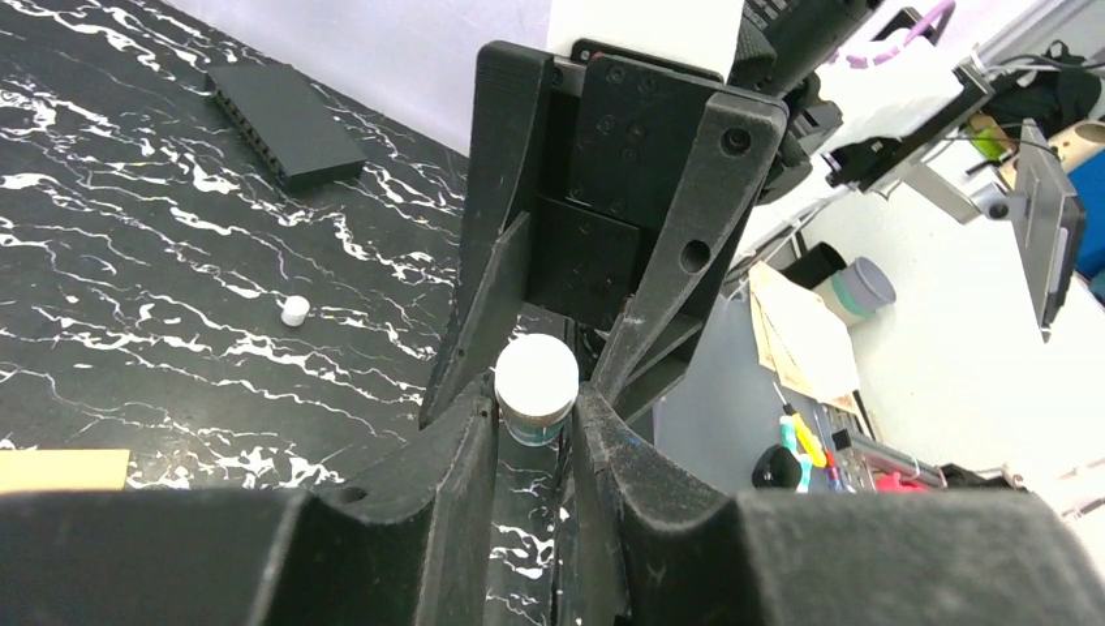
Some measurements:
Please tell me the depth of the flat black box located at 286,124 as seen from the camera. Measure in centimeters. 61.3 centimeters.
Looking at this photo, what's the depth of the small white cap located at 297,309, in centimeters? 51.1 centimeters.
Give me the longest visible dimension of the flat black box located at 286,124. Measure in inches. 6.7 inches.
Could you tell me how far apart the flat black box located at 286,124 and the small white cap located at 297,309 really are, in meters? 0.236 meters.
